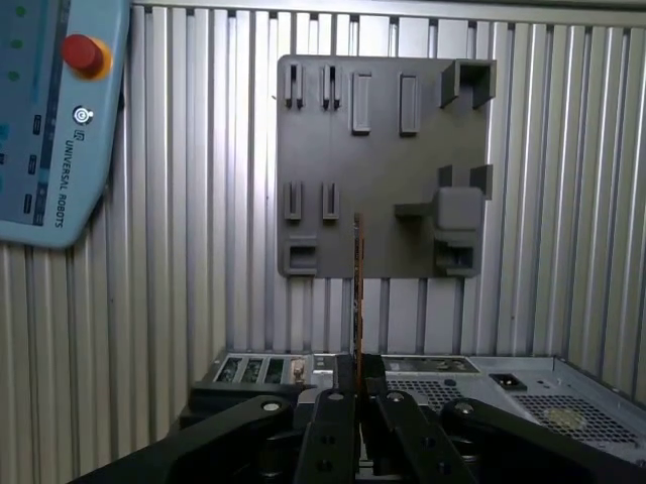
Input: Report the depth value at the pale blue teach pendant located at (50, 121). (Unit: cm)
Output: ~35 cm
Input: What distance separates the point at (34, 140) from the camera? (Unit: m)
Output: ~0.36 m
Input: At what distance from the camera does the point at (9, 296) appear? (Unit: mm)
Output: ~398 mm
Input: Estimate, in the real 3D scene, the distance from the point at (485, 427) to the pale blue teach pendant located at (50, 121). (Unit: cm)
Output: ~41 cm
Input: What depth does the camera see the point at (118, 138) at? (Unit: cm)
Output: ~38 cm
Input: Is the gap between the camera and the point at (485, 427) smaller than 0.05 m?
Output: No
